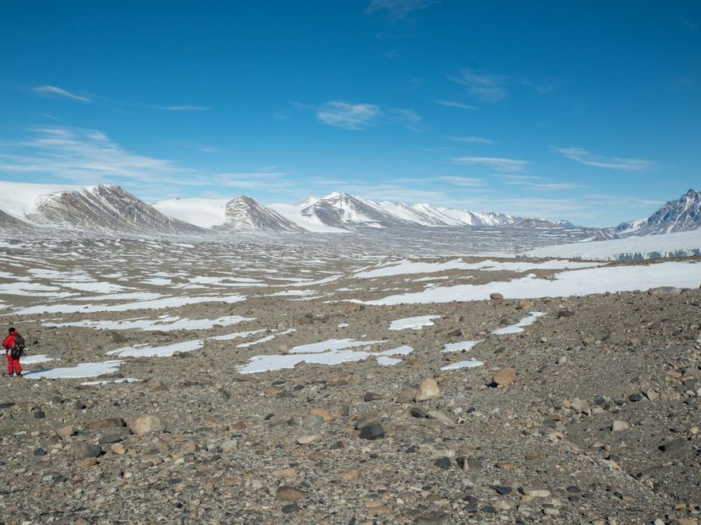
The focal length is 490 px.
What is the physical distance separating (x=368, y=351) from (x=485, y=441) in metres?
9.91

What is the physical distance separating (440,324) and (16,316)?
3492cm

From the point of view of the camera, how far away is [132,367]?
1878 centimetres

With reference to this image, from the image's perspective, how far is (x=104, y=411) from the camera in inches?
459

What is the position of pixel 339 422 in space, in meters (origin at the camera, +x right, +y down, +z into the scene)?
(-0.25, 3.58, 10.86)

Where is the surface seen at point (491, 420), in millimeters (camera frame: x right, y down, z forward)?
(3095, 3519, 11086)

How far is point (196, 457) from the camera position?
28.8 ft

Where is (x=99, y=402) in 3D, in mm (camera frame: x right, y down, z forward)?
(-6662, 3727, 12429)

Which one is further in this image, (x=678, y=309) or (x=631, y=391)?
(x=678, y=309)

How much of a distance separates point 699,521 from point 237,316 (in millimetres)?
28404

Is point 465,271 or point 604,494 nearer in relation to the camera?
point 604,494

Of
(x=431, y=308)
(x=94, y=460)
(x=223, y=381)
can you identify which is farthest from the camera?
(x=431, y=308)

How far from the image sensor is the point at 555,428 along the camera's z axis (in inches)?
418

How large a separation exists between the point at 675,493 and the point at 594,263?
4093cm

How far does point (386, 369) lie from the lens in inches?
643

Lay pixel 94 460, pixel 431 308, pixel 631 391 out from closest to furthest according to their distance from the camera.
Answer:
pixel 94 460
pixel 631 391
pixel 431 308

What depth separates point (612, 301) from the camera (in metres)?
22.4

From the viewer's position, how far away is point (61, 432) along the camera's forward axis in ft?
32.4

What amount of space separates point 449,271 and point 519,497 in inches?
1798

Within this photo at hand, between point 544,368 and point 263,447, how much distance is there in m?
8.63

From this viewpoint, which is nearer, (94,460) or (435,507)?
(435,507)

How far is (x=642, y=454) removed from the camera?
9.18 meters

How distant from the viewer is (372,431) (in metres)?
9.79
